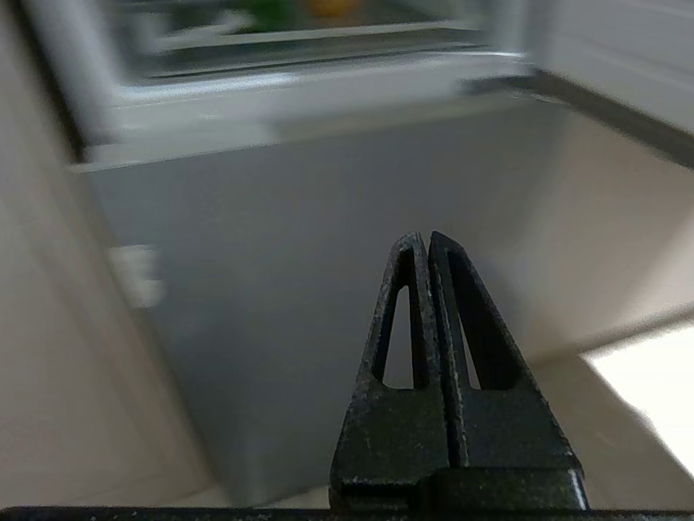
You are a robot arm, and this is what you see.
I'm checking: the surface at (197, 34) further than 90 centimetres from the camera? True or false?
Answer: False
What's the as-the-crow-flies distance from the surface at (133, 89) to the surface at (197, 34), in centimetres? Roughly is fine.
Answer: Roughly 9 centimetres
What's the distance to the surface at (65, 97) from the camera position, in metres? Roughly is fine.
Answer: Roughly 0.50 metres
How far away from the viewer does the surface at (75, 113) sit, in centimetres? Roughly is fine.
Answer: Roughly 51 centimetres
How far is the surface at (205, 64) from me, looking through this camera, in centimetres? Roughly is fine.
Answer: Roughly 55 centimetres
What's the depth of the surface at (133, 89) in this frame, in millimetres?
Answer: Roughly 523 millimetres
